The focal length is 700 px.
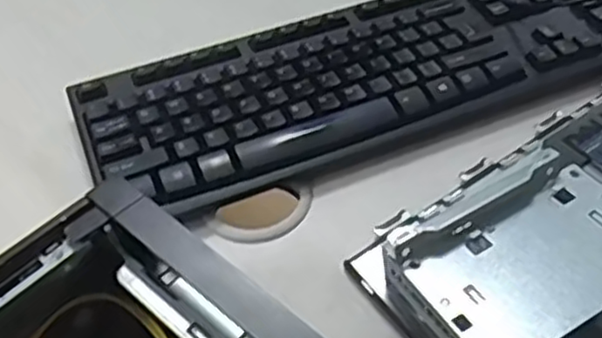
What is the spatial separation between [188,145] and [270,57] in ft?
0.32

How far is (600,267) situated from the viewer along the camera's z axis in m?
0.34

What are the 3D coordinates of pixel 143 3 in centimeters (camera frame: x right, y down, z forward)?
(-13.6, -14.4, 60.5)

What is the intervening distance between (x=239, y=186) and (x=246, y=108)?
0.06 meters

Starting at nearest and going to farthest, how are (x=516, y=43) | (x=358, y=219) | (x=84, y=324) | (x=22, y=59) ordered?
(x=84, y=324)
(x=358, y=219)
(x=516, y=43)
(x=22, y=59)

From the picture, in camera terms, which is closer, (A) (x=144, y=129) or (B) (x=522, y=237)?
(B) (x=522, y=237)

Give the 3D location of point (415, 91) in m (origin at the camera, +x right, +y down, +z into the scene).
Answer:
(0.075, -0.051, 0.451)

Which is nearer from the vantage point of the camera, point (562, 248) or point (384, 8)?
point (562, 248)

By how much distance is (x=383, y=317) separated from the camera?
0.37 metres

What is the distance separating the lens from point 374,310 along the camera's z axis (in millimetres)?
373

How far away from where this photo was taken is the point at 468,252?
1.156 ft

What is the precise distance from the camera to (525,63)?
47.2 cm

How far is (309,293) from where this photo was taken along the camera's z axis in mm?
390

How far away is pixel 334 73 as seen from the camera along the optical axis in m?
0.47

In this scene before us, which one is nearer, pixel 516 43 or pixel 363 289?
pixel 363 289

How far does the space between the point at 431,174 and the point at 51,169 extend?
243mm

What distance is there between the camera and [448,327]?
0.33 m

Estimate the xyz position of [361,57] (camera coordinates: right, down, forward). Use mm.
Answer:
(42, -77, 475)

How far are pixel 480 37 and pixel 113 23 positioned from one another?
0.983 feet

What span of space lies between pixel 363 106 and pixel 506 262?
14.6 centimetres

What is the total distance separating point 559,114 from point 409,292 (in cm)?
18.6

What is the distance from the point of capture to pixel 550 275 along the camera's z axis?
33.8 cm

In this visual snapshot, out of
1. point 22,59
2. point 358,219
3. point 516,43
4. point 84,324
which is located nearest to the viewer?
point 84,324
